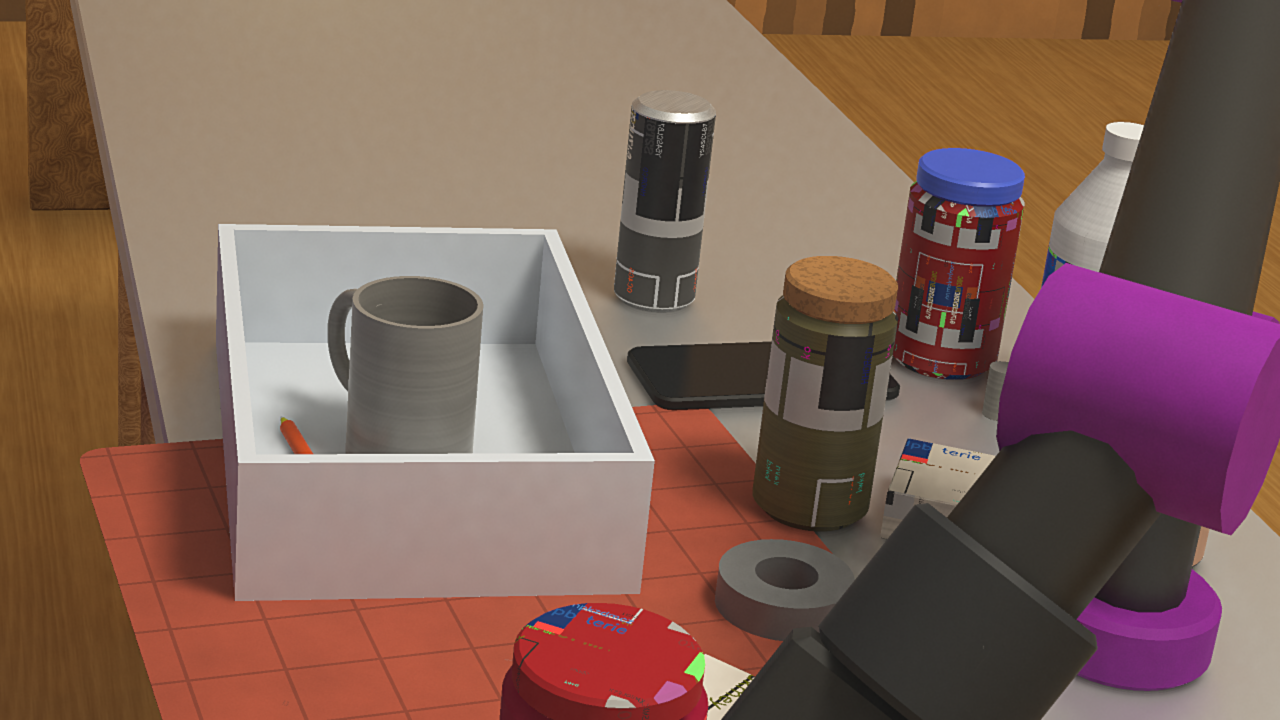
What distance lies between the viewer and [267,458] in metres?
1.102

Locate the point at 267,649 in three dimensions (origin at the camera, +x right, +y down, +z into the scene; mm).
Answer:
(-174, 135, 1089)

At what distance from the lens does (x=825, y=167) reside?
69.95 inches

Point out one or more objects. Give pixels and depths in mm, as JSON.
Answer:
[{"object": "mug", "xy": [408, 365], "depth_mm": 1214}, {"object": "can", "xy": [664, 200], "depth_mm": 1458}]

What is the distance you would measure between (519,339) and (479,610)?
1.021ft

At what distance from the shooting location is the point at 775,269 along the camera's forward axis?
157.9cm

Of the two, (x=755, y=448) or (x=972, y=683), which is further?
(x=755, y=448)

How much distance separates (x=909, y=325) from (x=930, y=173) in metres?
0.097

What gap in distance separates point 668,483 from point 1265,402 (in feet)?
1.921

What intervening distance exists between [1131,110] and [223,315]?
3.070 metres

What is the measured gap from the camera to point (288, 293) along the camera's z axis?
1.378 m

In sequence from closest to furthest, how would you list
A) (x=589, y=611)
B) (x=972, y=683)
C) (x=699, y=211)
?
(x=972, y=683) < (x=589, y=611) < (x=699, y=211)

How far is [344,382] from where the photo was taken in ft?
4.241

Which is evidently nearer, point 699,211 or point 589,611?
point 589,611

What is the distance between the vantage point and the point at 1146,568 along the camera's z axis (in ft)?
3.672

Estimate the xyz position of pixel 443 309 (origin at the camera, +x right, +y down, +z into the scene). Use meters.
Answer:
(-0.107, -0.027, 1.270)

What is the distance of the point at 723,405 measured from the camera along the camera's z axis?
53.96 inches

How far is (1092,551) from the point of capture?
726 mm
